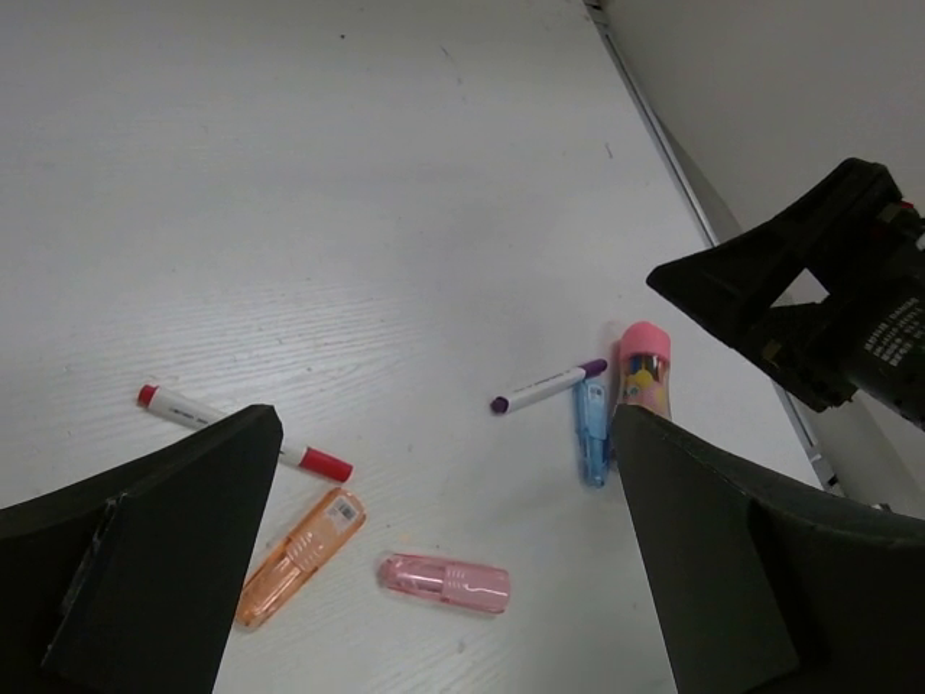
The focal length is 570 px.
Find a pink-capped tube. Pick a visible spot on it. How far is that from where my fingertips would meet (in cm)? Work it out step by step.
Where the fingertips would meet: at (444, 416), depth ≈ 14.9 cm
Pink-capped tube: at (451, 581), depth ≈ 34.2 cm
Forward = object depth - fingertip depth = 34.2 - 14.9 = 19.3 cm
Right of the fingertips ≈ -0.3 cm
Down from the fingertips ≈ 12.1 cm
Straight-line distance = √(forward² + right² + down²) = √(19.3² + (-0.3)² + 12.1²) = 22.8 cm
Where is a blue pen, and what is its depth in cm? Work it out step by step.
Pixel: (588, 391)
Edge pixels: (589, 380), (597, 485)
Size in the image = √((597 - 589)² + (485 - 380)²) = 105 px
Actual size ≈ 8.3 cm
Depth = focal length × actual size / size in the image = 570 × 8.3 / 105 = 45.1 cm
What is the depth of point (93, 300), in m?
0.306
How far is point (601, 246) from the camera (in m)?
0.548
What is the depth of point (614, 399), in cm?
47.9
